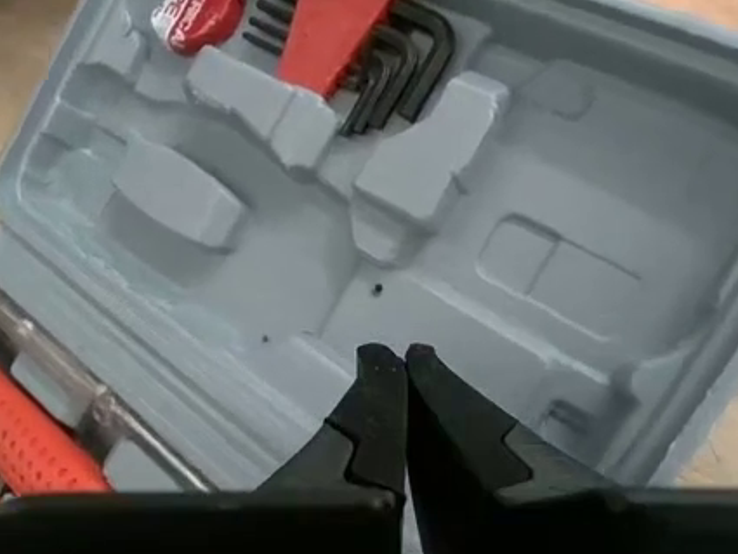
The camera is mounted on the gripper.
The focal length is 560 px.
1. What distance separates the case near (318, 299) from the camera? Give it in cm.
14.7 cm
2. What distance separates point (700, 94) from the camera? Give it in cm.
12.4 cm
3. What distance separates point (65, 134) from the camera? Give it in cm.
18.1 cm
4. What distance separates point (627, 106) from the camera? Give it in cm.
13.0 cm
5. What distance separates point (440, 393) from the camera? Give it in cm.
8.3 cm
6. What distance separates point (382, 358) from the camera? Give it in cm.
10.0 cm
